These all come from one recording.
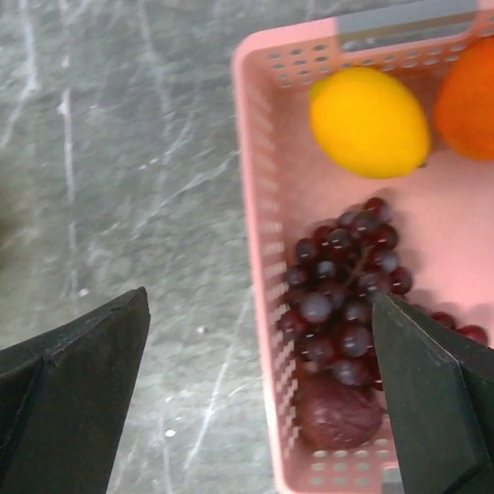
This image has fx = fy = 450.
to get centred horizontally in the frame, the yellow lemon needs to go left.
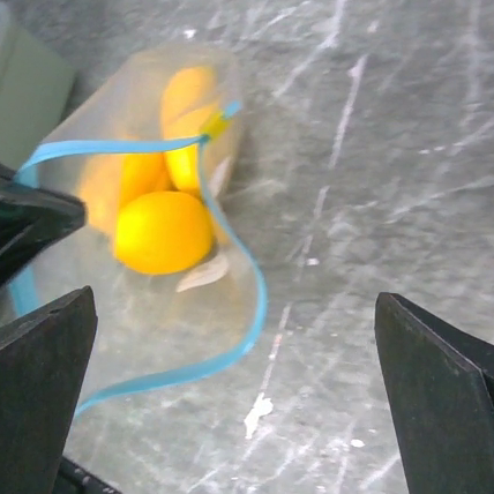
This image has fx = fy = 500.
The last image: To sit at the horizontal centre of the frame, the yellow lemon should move right.
